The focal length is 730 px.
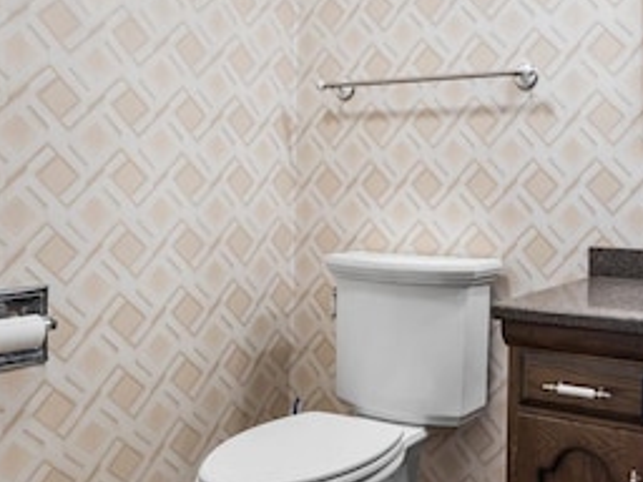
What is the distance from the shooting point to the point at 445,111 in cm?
216

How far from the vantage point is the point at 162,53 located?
7.13ft

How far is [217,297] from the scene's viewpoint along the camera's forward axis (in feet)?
7.78

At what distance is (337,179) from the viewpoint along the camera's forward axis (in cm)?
246

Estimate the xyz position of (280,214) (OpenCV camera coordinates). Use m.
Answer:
(-0.12, -0.09, 2.54)

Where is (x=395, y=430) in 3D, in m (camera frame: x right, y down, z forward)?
(0.20, 0.48, 1.90)

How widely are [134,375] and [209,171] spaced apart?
613mm

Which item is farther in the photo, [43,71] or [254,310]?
[254,310]

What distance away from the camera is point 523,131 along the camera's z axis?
1.99m

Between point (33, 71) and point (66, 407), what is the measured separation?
820 mm

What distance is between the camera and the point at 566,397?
4.50 ft

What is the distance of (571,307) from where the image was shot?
1371 millimetres

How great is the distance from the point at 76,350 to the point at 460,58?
4.22 feet

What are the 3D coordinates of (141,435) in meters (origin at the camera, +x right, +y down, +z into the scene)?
(-0.46, 0.52, 2.19)

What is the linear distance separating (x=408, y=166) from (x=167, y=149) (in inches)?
27.2

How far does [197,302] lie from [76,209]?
464 millimetres

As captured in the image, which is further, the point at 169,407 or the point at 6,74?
the point at 169,407

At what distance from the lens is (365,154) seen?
7.80 feet

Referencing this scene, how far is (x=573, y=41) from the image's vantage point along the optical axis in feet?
6.13

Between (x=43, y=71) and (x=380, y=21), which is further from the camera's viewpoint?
(x=380, y=21)

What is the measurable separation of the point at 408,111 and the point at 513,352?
1.03 meters
